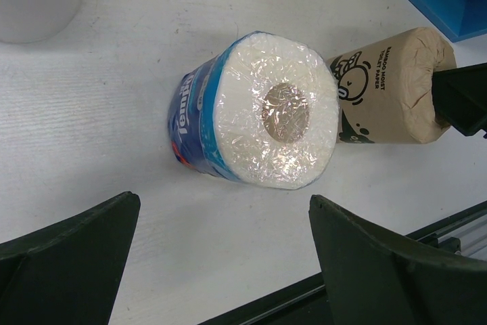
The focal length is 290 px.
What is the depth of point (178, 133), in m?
0.237
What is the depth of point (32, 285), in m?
0.072
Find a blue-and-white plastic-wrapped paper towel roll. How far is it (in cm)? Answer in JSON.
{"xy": [252, 116], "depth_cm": 18.5}
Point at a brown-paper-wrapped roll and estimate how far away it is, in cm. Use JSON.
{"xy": [384, 71], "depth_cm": 25.8}
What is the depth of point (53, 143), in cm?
23.2
